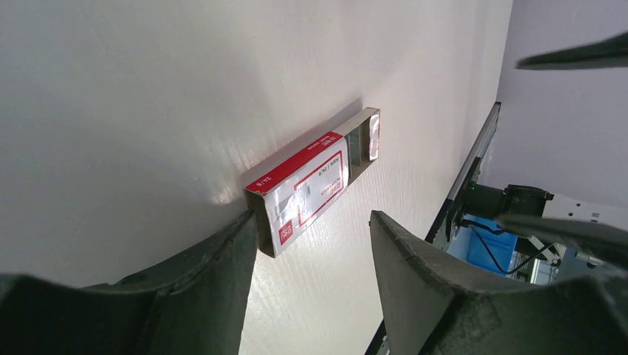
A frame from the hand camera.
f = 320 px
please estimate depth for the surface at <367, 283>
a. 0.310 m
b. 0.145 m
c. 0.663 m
a. 0.310 m
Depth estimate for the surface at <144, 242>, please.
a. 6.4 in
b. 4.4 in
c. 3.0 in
b. 4.4 in
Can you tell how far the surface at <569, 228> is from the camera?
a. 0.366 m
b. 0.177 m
b. 0.177 m
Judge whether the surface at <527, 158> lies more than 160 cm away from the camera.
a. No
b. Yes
a. No
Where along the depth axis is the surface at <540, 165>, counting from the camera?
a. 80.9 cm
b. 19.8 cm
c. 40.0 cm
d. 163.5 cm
a. 80.9 cm
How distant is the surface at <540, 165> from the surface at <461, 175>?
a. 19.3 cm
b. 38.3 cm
b. 38.3 cm
